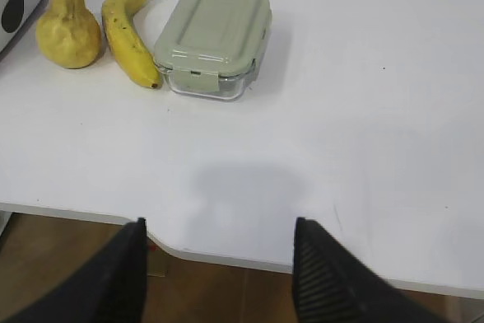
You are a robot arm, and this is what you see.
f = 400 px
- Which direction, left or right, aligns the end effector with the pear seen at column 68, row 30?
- left
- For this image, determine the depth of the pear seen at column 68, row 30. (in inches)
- 17.1 inches
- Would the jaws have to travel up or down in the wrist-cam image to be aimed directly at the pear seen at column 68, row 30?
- up
